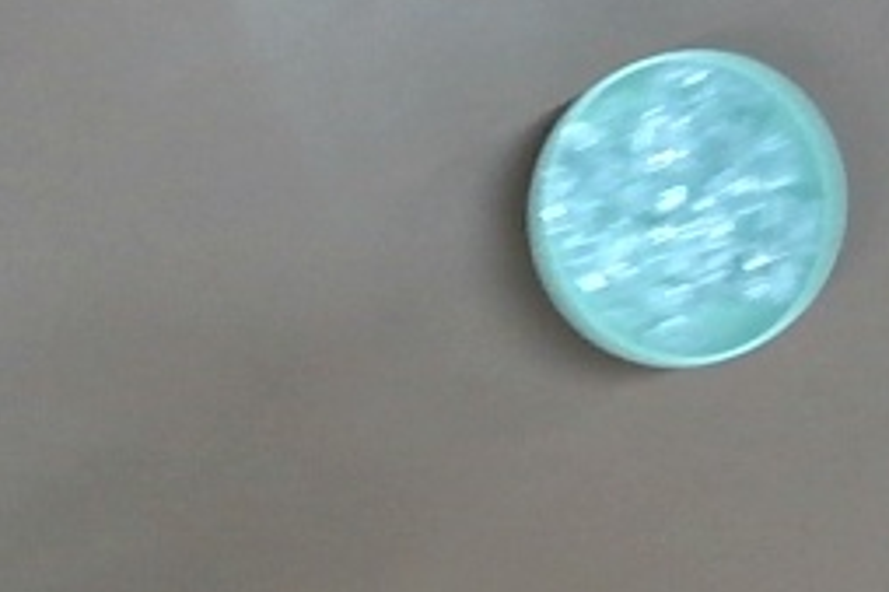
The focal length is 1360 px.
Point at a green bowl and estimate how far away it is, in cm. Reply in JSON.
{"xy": [687, 201], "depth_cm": 59.5}
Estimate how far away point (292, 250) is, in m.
0.613
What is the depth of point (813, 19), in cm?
63.6
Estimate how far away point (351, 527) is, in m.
0.626
